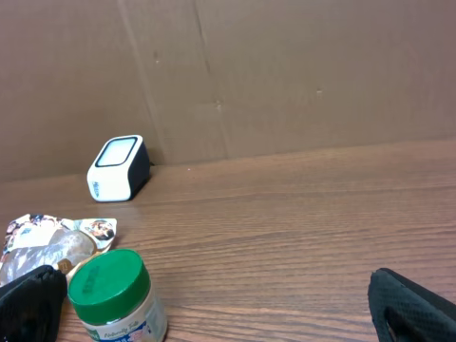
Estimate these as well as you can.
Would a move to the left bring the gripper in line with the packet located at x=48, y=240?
yes
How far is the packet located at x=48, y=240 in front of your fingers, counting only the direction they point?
Estimated 252 mm.
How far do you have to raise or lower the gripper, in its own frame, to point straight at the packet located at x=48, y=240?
Move 180 mm down.
